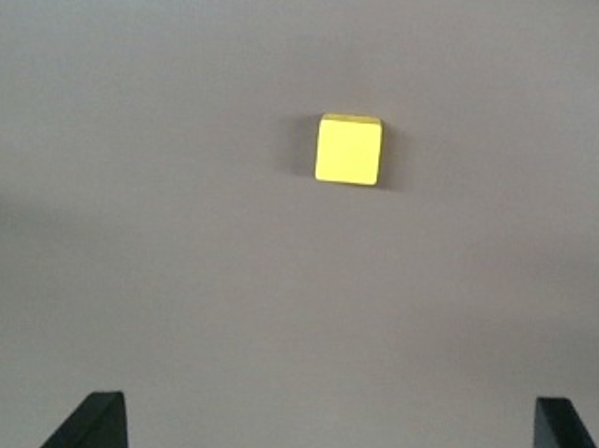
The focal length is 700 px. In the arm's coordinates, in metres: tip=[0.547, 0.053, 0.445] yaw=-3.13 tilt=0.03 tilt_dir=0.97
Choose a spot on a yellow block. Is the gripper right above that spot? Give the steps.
Yellow block: pixel (348, 140)
Spot straight below the gripper: (373, 166)
Gap right in the picture ≈ -0.020 m
Gap up in the picture ≈ 0.021 m
Picture right, in the arm's axes = (cos(yaw), sin(yaw)) = (cos(-3.13), sin(-3.13)) = (-1.000, -0.012)
Picture up, in the arm's axes = (-sin(yaw), cos(yaw)) = (0.012, -1.000)
Move = gap right · picture right + gap up · picture up = -0.020 · (-1.000, -0.012) + 0.021 · (0.012, -1.000) = (0.020, -0.021) m
Target = tip + move = (0.547, 0.053) + (0.020, -0.021) = (0.567, 0.032) m
Distance to move = √(0.020² + (-0.021)²) = 0.029 m
Lined up (within 0.02 m)? 0.029 ≥ 0.02, so no
